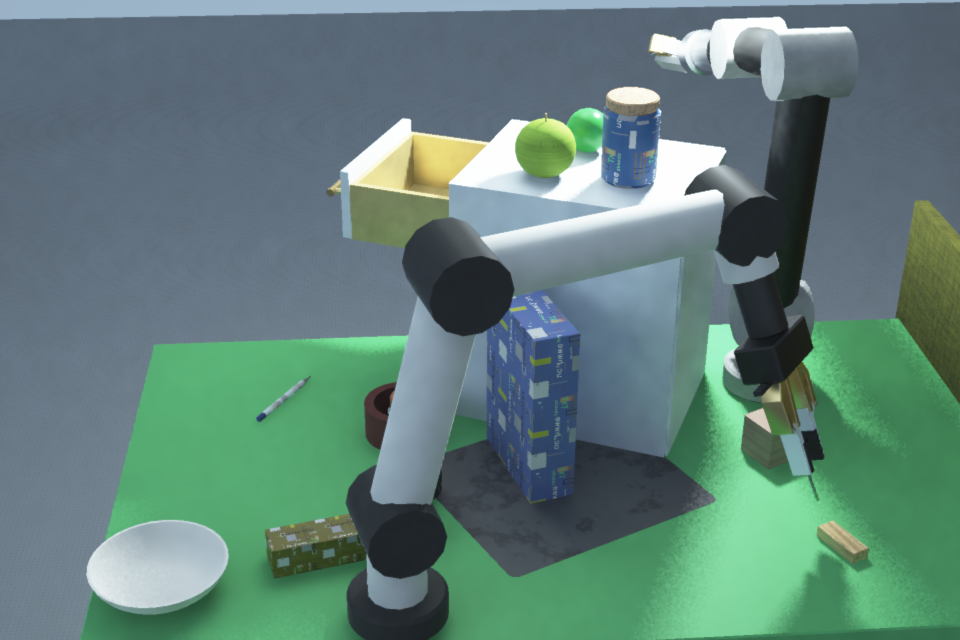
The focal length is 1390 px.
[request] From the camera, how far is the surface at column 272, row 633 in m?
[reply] 1.50
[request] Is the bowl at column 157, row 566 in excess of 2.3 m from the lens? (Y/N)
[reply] N
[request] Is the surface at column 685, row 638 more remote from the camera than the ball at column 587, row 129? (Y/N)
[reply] N
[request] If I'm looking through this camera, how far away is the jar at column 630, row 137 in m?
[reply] 1.67
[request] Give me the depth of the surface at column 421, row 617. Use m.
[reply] 1.47
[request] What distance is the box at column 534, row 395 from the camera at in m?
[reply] 1.63
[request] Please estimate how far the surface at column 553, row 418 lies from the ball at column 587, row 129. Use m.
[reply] 0.38
